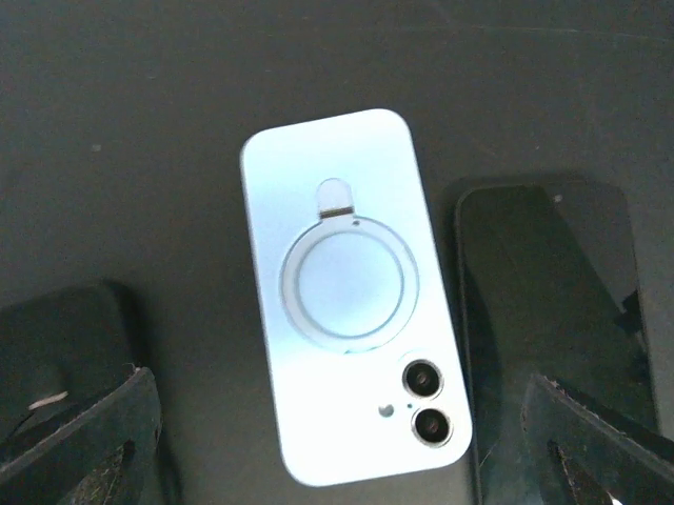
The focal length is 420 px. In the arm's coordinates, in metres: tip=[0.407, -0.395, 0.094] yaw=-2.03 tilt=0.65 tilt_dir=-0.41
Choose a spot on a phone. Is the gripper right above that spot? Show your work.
Phone: at (369, 388)
Where the gripper would land: (348, 374)
Gap right in the image ≈ 0.008 m
Gap up in the image ≈ -0.006 m
Image right, in the arm's axes = (cos(yaw), sin(yaw)) = (cos(-2.03), sin(-2.03)) = (-0.443, -0.896)
Image up, in the arm's axes = (-sin(yaw), cos(yaw)) = (0.896, -0.443)
Move = gap right × image right + gap up × image up = 0.008 × (-0.443, -0.896) + (-0.006) × (0.896, -0.443) = (-0.009, -0.005) m
New position = tip + move = (0.407, -0.395) + (-0.009, -0.005) = (0.398, -0.400) m
Length of the move = √((-0.009)² + (-0.005)²) = 0.010 m
Lined up (within 0.02 m)? 0.010 < 0.02, so yes
